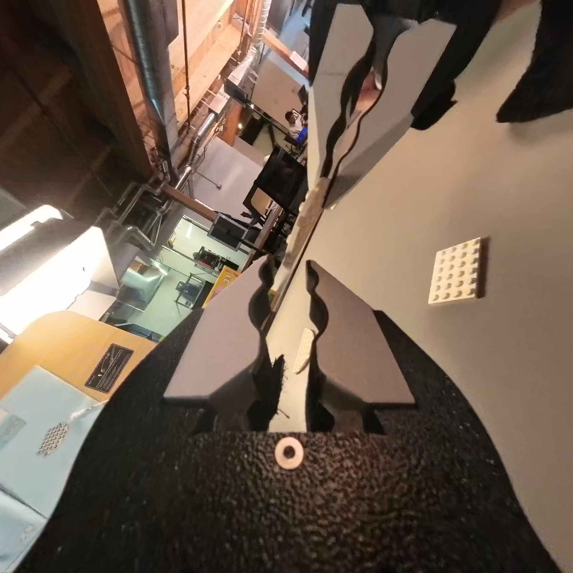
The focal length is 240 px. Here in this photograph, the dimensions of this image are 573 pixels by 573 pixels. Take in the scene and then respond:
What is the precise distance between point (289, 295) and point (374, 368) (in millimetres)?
436

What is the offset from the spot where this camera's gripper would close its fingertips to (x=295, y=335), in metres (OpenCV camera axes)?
(0.013, 0.093, 0.225)

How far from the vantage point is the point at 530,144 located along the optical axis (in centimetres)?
17.4

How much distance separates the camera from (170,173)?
4884mm

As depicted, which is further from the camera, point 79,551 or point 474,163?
point 474,163

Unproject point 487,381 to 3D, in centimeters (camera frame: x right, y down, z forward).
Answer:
(10.7, 5.1, 12.8)

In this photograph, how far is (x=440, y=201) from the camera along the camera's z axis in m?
0.230

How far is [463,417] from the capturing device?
0.060 metres

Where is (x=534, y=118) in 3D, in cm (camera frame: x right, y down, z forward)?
(18.8, -12.7, 18.2)

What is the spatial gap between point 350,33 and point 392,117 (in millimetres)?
52

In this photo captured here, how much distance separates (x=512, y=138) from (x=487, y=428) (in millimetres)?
217

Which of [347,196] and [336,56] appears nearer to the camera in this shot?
[336,56]

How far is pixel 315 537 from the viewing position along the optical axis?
0.040 m

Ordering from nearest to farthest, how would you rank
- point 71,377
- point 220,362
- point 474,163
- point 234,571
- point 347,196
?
point 234,571 → point 220,362 → point 474,163 → point 71,377 → point 347,196

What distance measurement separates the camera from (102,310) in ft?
2.100

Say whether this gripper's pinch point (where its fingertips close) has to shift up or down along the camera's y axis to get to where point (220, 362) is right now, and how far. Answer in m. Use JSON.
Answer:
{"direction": "down", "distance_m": 0.038}

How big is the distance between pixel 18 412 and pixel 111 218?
5140mm

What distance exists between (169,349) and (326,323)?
5.5 cm

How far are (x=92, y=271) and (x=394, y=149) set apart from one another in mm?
722

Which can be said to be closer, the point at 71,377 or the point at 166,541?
the point at 166,541

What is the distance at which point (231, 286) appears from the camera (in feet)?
0.353

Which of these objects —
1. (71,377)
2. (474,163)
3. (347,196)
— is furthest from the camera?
(347,196)

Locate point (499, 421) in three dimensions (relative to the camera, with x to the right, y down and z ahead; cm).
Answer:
(10.3, 6.5, 11.6)

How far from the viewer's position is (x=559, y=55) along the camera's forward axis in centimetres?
18.1

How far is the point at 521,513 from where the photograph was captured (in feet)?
0.148

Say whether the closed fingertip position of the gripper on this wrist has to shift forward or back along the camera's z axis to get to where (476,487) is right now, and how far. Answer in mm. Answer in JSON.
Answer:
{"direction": "back", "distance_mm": 104}

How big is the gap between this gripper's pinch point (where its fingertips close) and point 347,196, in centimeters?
38.9
